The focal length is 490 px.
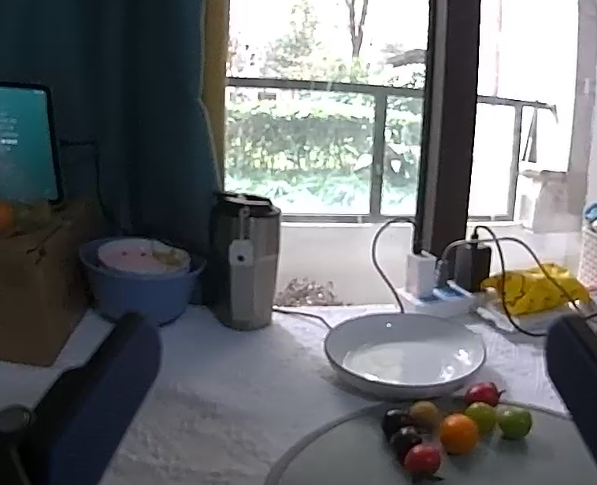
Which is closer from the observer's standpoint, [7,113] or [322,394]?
[322,394]

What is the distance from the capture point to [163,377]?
0.478 m

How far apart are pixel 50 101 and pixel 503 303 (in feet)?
2.237

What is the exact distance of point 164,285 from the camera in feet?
1.787

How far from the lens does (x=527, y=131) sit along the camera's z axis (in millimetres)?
2118

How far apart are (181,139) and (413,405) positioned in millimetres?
394

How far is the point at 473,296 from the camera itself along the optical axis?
0.658 meters

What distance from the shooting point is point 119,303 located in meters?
0.541

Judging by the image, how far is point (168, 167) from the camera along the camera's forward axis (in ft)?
1.926

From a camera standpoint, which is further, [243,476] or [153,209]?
[153,209]

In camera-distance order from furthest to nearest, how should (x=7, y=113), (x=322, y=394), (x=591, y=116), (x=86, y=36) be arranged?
(x=591, y=116), (x=86, y=36), (x=7, y=113), (x=322, y=394)

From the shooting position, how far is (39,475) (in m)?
0.069

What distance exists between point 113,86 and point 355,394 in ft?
1.603

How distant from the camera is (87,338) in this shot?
0.533m

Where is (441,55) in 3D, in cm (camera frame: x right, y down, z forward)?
(22.0, -28.9, 68.5)

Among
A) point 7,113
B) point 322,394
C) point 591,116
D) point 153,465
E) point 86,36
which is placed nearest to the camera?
point 153,465

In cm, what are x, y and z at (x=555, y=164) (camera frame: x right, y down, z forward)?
(125.7, -36.4, 210.3)

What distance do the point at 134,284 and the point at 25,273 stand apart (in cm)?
13.6

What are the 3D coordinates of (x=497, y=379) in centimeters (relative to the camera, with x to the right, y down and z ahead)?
(21.2, 15.5, 48.1)

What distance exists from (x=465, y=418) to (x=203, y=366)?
278mm

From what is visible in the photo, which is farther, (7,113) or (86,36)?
(86,36)

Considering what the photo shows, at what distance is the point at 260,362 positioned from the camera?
529mm
